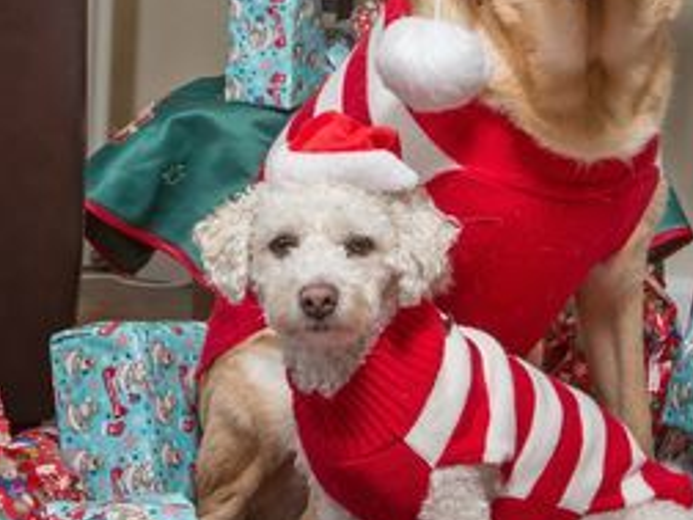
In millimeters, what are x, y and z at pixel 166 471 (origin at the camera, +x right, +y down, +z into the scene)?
(-190, 224, 1777)

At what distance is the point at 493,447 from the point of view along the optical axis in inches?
57.4

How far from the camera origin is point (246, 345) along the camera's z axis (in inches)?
66.6

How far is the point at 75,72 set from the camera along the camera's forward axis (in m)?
2.05

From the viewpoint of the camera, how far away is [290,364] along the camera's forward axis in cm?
151

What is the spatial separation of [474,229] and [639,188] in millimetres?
213

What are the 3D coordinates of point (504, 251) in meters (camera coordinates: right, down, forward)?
(0.16, -0.01, 1.61)

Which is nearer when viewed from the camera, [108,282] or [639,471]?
[639,471]

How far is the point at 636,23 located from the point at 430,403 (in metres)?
0.48

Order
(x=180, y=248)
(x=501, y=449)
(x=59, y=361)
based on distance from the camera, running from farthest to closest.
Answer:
(x=180, y=248)
(x=59, y=361)
(x=501, y=449)

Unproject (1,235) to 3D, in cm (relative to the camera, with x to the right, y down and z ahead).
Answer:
(-40, -3, 196)

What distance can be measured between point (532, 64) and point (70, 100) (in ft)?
2.15

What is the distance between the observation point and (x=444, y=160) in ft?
5.35

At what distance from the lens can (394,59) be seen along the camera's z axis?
1.53 m

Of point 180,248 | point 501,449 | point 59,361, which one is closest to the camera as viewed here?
point 501,449

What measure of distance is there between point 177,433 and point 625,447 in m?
0.51

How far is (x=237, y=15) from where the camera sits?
2.60m

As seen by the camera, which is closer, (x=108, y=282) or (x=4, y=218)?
(x=4, y=218)

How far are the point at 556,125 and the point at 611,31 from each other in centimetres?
12

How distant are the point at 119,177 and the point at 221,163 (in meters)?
0.15

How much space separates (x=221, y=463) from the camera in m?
1.70

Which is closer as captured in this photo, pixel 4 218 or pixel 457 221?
pixel 457 221

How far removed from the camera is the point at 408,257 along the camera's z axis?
146cm
